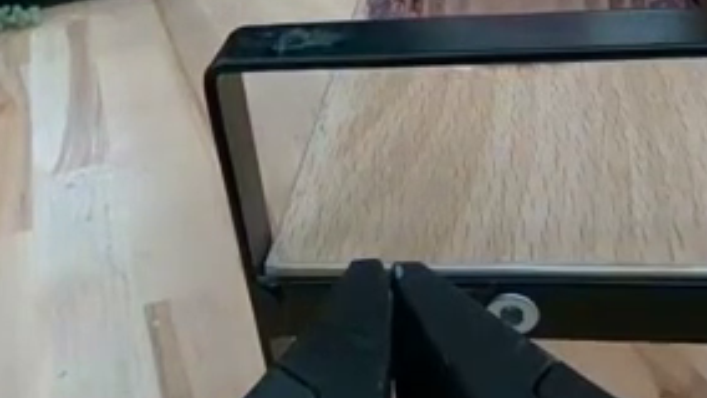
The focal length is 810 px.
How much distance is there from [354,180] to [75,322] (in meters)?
0.242

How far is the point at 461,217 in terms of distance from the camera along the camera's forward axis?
12.1 centimetres

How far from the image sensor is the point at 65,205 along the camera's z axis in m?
0.407

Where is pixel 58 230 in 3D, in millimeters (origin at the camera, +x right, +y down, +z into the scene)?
(-144, 15, 388)

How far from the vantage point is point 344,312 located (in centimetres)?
8.9

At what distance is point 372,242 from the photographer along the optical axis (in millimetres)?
121

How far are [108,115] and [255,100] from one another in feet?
1.310

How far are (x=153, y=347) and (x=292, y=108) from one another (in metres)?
0.220

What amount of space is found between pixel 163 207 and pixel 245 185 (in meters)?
0.295

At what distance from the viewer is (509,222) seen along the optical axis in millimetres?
119

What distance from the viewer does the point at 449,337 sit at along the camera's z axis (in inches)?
3.33

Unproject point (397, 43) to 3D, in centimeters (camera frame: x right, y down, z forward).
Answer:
(0.5, -1.9, 9.8)

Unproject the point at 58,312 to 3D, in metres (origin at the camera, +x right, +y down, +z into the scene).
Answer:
(-0.125, 0.048, 0.339)

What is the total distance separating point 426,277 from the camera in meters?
0.102

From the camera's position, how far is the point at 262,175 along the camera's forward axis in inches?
4.96

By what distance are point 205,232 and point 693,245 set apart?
0.287 meters

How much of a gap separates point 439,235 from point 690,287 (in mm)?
35

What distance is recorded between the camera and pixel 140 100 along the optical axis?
1.636 ft
